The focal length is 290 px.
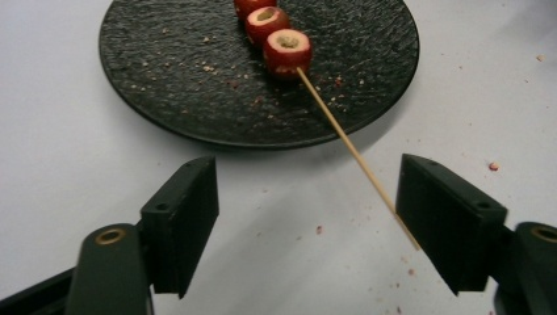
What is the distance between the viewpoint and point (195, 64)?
0.182 meters

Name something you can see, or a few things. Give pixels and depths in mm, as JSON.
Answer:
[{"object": "skewer", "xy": [340, 134], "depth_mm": 143}, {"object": "plate", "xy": [164, 79], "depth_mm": 169}]

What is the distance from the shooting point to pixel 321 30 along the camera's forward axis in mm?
206

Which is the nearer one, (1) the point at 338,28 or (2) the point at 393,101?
(2) the point at 393,101

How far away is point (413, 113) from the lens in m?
0.182

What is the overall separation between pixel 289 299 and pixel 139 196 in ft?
0.300

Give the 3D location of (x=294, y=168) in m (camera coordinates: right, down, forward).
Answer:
(0.010, 0.007, 0.160)

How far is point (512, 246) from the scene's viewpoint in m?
0.062

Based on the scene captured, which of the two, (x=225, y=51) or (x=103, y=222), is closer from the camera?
(x=103, y=222)

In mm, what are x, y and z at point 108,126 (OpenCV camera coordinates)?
(-101, -18, 170)

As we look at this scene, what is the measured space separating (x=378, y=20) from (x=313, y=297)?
0.185 m

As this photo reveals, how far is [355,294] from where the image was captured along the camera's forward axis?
5.03 inches

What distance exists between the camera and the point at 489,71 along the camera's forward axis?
0.672 feet

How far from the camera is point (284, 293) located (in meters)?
0.127

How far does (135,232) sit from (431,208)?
0.078 metres

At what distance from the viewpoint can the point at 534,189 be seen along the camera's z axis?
15.7cm

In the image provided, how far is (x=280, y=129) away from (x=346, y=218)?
0.188 ft
